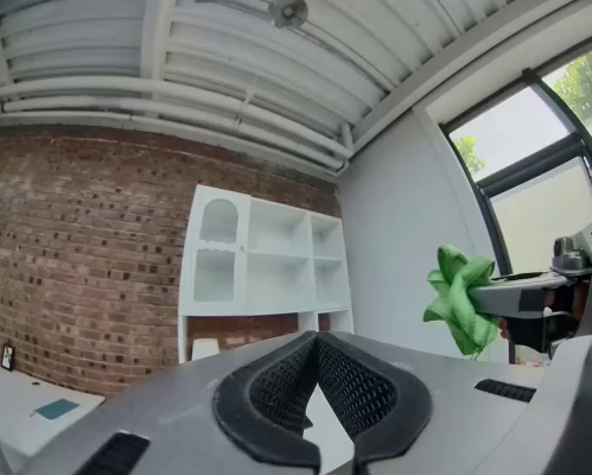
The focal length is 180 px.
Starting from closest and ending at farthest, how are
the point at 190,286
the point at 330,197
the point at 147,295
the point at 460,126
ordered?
the point at 190,286
the point at 147,295
the point at 460,126
the point at 330,197

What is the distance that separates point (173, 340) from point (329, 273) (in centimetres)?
114.1

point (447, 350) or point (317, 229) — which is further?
point (317, 229)

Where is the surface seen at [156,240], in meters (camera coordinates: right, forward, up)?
(-0.880, 0.984, -0.013)

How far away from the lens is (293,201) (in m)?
1.59

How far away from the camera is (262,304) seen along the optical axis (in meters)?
1.12

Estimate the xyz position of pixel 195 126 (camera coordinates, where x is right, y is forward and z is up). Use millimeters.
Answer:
(-799, 1200, 869)

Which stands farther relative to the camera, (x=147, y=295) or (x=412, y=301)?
(x=412, y=301)

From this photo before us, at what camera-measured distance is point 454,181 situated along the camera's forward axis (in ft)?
2.93

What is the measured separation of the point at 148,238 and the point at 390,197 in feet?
5.80

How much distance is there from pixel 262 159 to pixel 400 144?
4.023ft

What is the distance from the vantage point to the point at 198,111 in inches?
42.50

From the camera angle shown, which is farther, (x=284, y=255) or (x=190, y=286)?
(x=284, y=255)

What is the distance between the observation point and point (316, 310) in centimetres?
101.4

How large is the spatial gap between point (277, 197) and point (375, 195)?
0.86m

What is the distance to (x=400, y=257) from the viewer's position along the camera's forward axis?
1.20 metres

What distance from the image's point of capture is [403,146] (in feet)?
4.16

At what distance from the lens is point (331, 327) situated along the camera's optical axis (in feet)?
4.08

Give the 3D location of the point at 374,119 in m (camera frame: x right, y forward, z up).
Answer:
(0.676, 1.347, 1.061)

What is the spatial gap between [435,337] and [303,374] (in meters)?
1.30

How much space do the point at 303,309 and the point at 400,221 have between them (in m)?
0.96

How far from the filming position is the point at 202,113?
3.576ft

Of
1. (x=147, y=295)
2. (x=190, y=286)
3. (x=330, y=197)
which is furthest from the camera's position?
(x=330, y=197)
